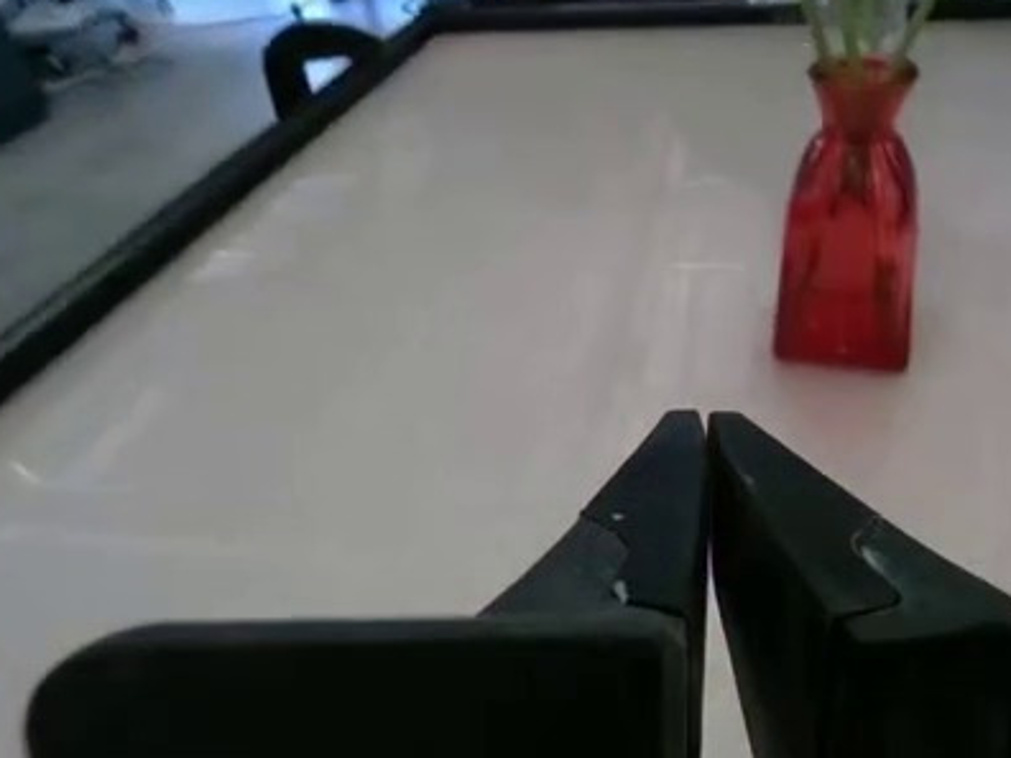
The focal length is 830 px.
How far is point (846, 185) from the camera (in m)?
0.292
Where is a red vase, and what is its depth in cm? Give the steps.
Location: (853, 202)
Opposite edges: (841, 363), (859, 71)
Size in pixels = sqrt((859 - 841)**2 + (363 - 71)**2) = 293 px
Physical size ~ 10.9 cm
Depth = focal length * physical size / size in pixels = 830 * 10.9 / 293 = 30.9 cm
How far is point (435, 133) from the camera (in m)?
0.558
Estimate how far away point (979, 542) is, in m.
0.253
